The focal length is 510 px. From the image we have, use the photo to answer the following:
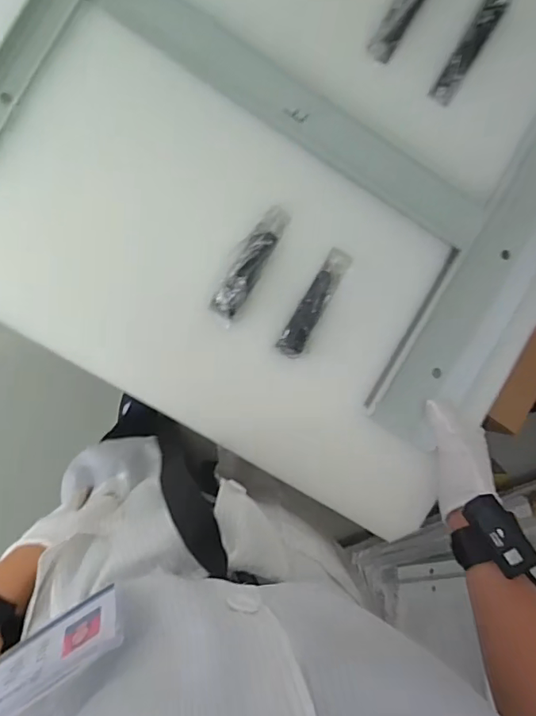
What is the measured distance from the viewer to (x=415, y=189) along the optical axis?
1.931 ft

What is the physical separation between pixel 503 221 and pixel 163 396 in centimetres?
41.5

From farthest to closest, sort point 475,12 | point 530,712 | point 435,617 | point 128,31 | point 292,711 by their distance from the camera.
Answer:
point 435,617 → point 475,12 → point 128,31 → point 530,712 → point 292,711

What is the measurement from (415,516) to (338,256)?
0.976 ft

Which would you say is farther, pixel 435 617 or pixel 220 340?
pixel 435 617

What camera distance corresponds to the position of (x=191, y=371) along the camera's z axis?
54.7 cm

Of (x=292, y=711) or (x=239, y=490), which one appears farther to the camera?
(x=239, y=490)

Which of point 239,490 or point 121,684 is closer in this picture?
point 121,684

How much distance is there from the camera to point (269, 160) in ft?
1.821

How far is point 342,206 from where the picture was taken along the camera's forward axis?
57.5 cm

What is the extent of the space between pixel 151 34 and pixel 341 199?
248mm

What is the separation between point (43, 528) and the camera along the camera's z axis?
494 mm

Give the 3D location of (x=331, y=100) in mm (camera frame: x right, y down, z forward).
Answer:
(66, -271, 569)

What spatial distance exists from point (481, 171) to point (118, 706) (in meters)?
0.602

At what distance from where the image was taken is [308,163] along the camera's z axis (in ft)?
1.867

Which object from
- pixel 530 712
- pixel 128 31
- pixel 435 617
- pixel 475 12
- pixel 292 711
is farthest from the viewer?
pixel 435 617

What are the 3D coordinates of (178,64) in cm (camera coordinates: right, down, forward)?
(-8.9, -28.9, 53.0)

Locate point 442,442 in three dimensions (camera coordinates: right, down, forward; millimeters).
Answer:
(181, 89, 532)

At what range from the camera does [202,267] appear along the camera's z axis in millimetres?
545

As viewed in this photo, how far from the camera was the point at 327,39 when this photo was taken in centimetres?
54.6

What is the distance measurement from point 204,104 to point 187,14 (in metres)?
0.083

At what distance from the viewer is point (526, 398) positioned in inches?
26.58

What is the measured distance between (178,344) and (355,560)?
972 mm
